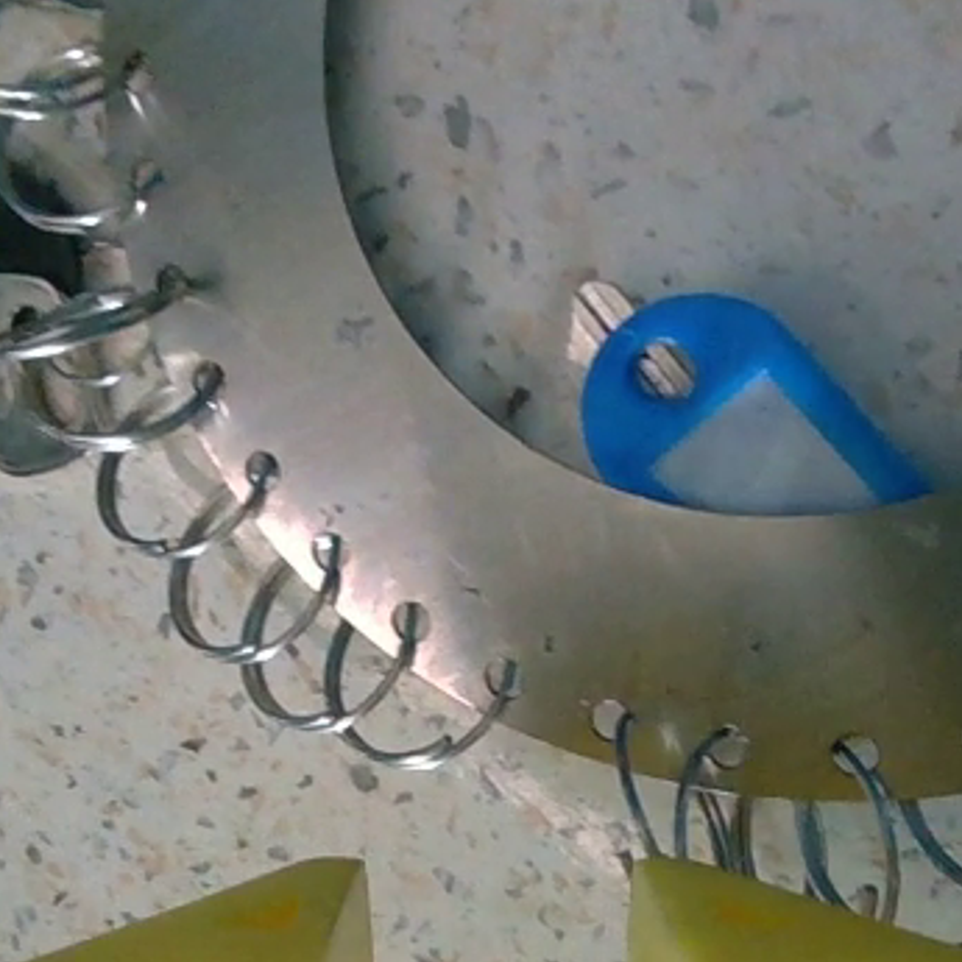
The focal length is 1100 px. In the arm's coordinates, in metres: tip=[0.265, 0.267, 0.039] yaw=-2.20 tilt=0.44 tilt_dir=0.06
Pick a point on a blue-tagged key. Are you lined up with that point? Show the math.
Blue-tagged key: at (729, 411)
Where the gripper would land: (572, 786)
Error right in the picture ≈ 0.017 m
Error up in the picture ≈ 0.042 m
Picture right, in the arm's axes = (cos(yaw), sin(yaw)) = (cos(-2.20), sin(-2.20)) = (-0.589, -0.808)
Picture up, in the arm's axes = (-sin(yaw), cos(yaw)) = (0.808, -0.589)
Move = error right × picture right + error up × picture up = 0.017 × (-0.589, -0.808) + 0.042 × (0.808, -0.589) = (0.024, -0.038) m
Goal = tip + move = (0.265, 0.267) + (0.024, -0.038) = (0.289, 0.229) m
Length of the move = √(0.024² + (-0.038)²) = 0.045 m
Lined up (within 0.02 m)? 0.045 ≥ 0.02, so no
